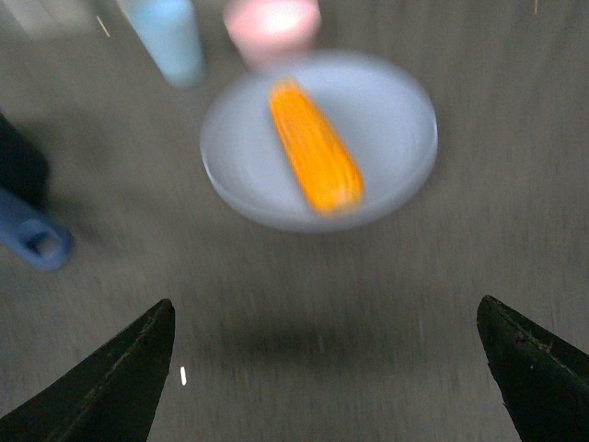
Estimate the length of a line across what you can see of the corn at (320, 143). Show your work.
True span: about 4.8 cm
Opposite edges: (289, 158), (337, 135)
Span in pixels = sqrt((337 - 289)^2 + (158 - 135)^2) = 53 px
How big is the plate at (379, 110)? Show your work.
True span: about 22.2 cm
Opposite edges: (209, 179), (432, 109)
Span in pixels = sqrt((432 - 209)^2 + (179 - 109)^2) = 234 px
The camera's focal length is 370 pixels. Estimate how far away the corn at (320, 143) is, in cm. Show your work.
Distance = focal length * true span / span in pixels = 370 * 4.8 / 53 = 33.5 cm
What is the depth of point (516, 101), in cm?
39.2
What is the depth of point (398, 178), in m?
0.339
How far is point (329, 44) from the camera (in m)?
0.500
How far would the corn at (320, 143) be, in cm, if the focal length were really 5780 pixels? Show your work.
Distance = focal length * true span / span in pixels = 5780 * 4.8 / 53 = 523.5 cm
